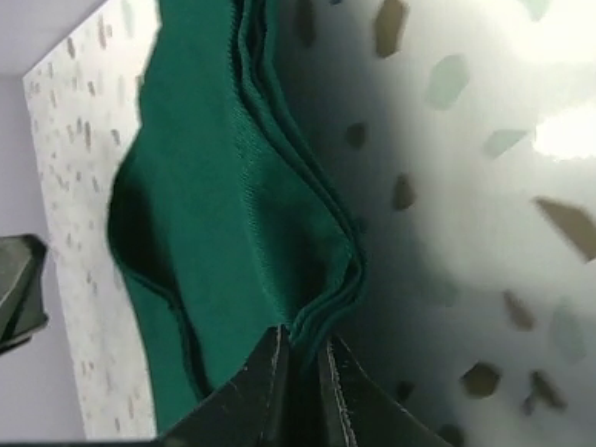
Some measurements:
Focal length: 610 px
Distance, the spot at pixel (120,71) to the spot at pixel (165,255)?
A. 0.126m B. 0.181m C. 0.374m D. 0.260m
A
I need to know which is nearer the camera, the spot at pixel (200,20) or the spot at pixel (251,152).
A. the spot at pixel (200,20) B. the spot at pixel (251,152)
B
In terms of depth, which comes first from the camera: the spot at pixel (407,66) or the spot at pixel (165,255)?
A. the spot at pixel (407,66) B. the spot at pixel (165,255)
A
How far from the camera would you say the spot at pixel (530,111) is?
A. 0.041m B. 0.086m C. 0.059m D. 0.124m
D
